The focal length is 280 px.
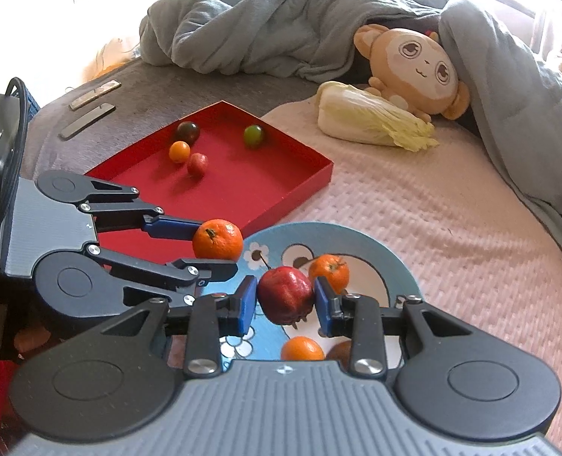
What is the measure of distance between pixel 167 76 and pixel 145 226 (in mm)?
627

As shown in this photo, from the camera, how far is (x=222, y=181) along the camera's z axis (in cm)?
35.7

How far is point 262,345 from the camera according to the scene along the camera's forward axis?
0.233 metres

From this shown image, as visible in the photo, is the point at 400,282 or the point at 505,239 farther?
the point at 505,239

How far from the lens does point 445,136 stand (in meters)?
0.420

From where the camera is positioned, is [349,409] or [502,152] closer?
[349,409]

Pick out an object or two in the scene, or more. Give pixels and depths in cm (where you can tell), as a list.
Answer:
- red apple [285, 295]: 13.3 cm
- tray [298, 187]

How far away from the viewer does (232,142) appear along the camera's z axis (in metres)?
0.406

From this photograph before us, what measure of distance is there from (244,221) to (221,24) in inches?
17.67

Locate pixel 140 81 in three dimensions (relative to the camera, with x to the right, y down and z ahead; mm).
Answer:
(-393, -401, 631)

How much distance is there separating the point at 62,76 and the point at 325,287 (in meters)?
1.955

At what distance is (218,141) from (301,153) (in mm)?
137

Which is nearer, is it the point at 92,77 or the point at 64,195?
the point at 64,195

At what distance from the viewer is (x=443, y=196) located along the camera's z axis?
33.2 centimetres

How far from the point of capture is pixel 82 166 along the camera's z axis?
39.7 cm

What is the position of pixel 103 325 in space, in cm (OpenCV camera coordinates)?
(-5.3, 3.0, 6.8)

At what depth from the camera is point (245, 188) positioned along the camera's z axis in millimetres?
347

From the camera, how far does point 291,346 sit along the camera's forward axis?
209mm
